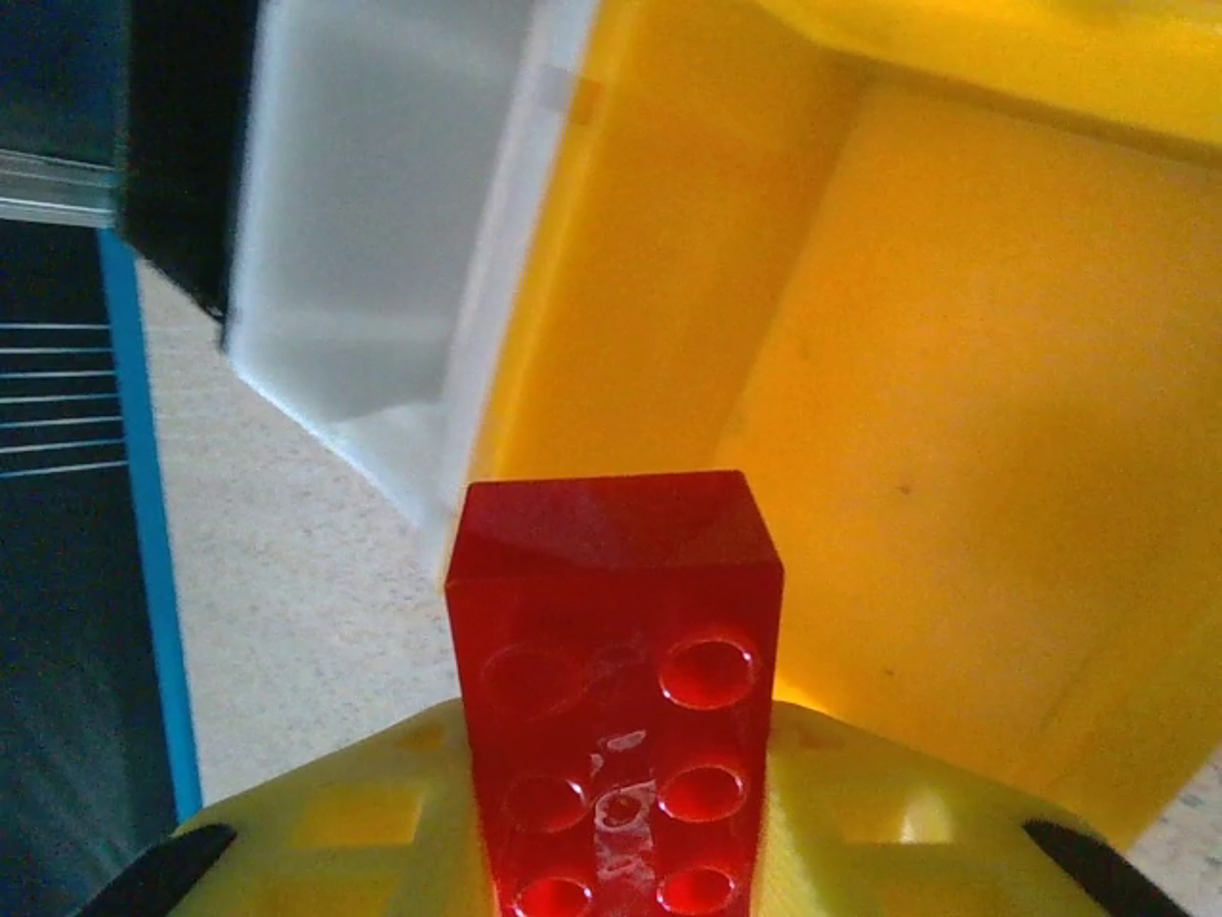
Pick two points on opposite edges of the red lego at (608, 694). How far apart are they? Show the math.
Real span ≈ 3.0 cm
Opposite edges: (463, 694), (770, 694)
Span in pixels = 770 - 463 = 307 px
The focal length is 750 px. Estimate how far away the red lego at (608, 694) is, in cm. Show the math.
Depth = focal length · real span / span in pixels = 750 · 3.0 / 307 = 7.3 cm
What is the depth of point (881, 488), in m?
0.17
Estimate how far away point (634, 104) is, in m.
0.13
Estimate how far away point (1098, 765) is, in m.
0.15
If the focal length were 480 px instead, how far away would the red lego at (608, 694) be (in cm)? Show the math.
Depth = focal length · real span / span in pixels = 480 · 3.0 / 307 = 4.7 cm
